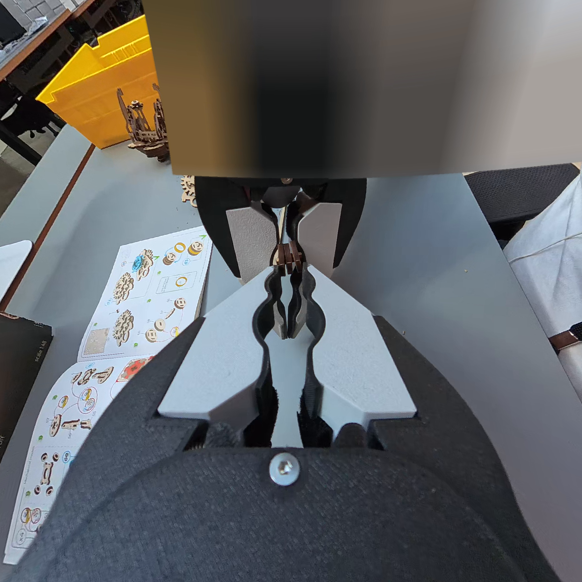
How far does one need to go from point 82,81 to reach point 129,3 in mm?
4431

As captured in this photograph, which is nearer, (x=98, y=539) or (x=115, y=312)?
(x=98, y=539)

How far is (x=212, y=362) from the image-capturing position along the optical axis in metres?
0.077

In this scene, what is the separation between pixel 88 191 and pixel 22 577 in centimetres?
55.2

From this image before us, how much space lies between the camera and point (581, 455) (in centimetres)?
13.5

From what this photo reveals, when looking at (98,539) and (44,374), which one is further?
(44,374)

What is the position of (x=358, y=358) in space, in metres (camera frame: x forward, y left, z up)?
(0.078, -0.020, -0.021)

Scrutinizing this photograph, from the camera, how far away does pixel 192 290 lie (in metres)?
0.269

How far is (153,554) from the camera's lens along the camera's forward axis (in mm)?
41

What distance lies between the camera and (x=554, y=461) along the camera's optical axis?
0.450ft

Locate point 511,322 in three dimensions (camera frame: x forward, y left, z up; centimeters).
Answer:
(17.2, -14.9, -2.1)

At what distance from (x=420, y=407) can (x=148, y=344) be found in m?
0.253

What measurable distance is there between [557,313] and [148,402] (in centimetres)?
26.1

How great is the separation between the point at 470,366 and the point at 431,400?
5.19 inches

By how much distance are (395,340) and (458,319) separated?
5.11 inches

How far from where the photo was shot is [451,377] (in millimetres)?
168

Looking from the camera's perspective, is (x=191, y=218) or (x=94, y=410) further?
(x=191, y=218)

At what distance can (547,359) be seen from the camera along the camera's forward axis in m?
0.158

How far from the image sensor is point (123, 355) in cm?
25.6

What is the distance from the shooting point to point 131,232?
35.1cm

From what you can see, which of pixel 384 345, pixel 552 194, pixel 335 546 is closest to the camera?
pixel 335 546

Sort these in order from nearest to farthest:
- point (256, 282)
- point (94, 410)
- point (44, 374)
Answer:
point (256, 282) → point (94, 410) → point (44, 374)

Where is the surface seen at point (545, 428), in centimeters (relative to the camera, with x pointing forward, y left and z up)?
(14.4, -14.3, -7.8)
